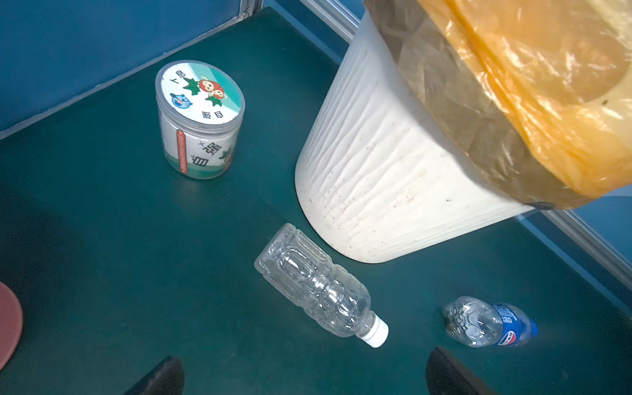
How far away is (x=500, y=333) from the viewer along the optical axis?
1.051ft

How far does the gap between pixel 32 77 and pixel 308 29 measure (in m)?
0.437

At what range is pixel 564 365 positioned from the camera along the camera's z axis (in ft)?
1.416

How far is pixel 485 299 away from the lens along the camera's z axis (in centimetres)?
41.5

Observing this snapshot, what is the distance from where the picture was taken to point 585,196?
0.163m

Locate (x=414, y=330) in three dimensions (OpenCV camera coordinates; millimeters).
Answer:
(132, 169, 323)

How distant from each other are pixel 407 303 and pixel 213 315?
0.843ft

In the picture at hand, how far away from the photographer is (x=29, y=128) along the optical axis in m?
0.231

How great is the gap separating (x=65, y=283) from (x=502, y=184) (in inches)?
13.59

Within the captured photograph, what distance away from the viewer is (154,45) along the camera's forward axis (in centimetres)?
36.0

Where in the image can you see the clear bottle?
[319, 289]

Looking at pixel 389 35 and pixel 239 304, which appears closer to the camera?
pixel 389 35

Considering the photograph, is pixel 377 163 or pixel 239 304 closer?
pixel 377 163

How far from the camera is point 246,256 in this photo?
0.882 ft

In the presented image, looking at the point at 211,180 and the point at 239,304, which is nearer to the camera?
the point at 239,304

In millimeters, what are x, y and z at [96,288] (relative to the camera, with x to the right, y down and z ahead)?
(-195, 75, 196)

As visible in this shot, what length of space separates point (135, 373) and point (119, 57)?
0.356 metres

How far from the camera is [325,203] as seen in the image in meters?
0.291

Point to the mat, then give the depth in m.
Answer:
(109, 286), 0.201 m
